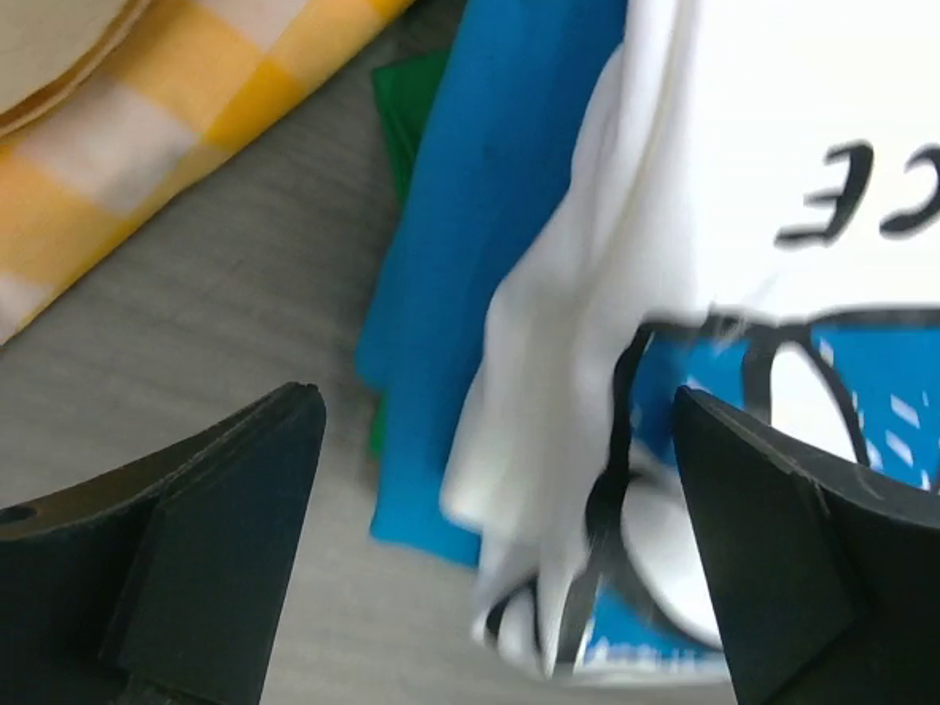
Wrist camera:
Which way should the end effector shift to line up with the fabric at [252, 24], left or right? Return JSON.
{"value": "left"}
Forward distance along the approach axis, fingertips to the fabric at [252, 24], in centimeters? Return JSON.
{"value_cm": 7}
